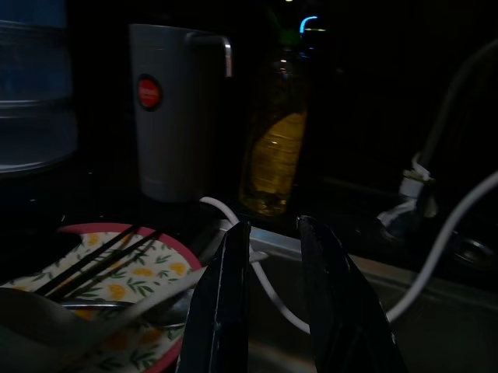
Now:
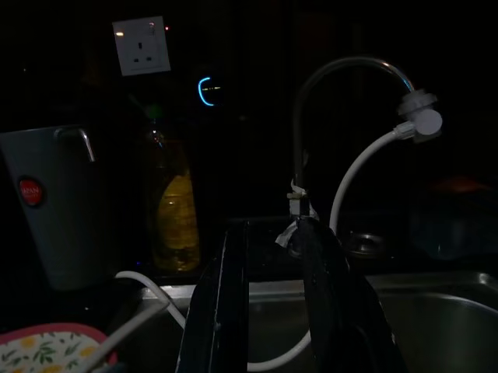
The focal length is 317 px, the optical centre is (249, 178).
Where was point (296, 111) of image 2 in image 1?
[458, 78]
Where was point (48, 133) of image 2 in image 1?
[180, 34]
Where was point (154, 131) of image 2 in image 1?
[283, 61]
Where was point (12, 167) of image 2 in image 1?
[136, 62]
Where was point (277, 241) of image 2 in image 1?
[379, 217]
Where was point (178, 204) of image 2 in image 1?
[280, 147]
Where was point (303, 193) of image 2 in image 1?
[428, 177]
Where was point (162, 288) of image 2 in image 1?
hidden
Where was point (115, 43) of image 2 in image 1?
out of view
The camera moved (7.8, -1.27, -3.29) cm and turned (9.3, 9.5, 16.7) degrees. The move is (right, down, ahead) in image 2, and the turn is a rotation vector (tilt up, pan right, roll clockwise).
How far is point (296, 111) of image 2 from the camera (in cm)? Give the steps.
Match in image 1: (458, 78)
Lens distortion: small
Without the rotation = (458, 78) rotated by (-9.3, -9.5, -16.7) degrees = (358, 96)
Parallax in x = 358 − 296 = 62 px
Pixels from centre = 358 − 249 = 109 px
Depth = (focal length × move right − pixels from centre × move ahead) ÷ parallax = (317 × 7.8 − 109 × (-3.29)) ÷ 62 = (2472.6 − (-358.61)) ÷ 62 = 2831.21 ÷ 62 = 45.7 cm
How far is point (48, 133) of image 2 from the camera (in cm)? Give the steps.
Match in image 1: (180, 34)
Lens distortion: small
Without the rotation = (180, 34) rotated by (-9.3, -9.5, -16.7) degrees = (96, 118)
Parallax in x = 96 − 48 = 48 px
Pixels from centre = 96 − 249 = -153 px
Depth = (focal length × move right − pixels from centre × move ahead) ÷ parallax = (317 × 7.8 − (-153) × (-3.29)) ÷ 48 = (2472.6 − 503.37) ÷ 48 = 1969.23 ÷ 48 = 41.0 cm
